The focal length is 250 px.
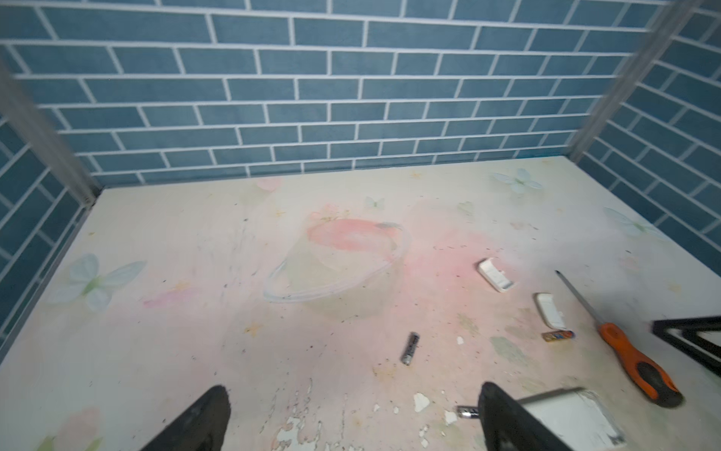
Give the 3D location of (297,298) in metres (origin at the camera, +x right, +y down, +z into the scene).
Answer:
(-0.096, 0.103, 0.371)

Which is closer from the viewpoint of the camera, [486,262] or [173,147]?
[486,262]

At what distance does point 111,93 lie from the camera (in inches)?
17.12

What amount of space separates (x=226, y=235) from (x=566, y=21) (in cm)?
75.6

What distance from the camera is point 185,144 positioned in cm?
51.9

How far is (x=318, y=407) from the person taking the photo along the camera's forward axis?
0.918 ft

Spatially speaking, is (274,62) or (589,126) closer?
(274,62)

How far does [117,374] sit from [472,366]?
0.443m

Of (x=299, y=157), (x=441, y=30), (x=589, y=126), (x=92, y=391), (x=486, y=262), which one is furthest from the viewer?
(x=589, y=126)

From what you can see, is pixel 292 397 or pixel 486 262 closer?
pixel 292 397

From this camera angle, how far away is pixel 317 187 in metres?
0.555

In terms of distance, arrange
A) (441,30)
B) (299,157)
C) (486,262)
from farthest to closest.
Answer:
(299,157) → (441,30) → (486,262)

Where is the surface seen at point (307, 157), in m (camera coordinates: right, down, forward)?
(-0.127, -0.145, 0.604)

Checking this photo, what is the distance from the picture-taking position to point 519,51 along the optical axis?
565mm

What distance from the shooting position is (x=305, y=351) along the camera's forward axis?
32.1 centimetres

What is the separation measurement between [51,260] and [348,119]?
1.968 feet

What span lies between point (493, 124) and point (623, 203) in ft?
1.106

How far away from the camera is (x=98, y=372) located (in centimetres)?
28.0

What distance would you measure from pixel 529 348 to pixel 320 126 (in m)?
0.528

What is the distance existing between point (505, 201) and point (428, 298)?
0.326m

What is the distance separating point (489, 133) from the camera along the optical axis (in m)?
0.687

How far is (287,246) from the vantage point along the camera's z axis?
43.7 centimetres

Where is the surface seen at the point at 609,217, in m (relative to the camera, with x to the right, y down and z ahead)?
(0.540, -0.014, 0.579)
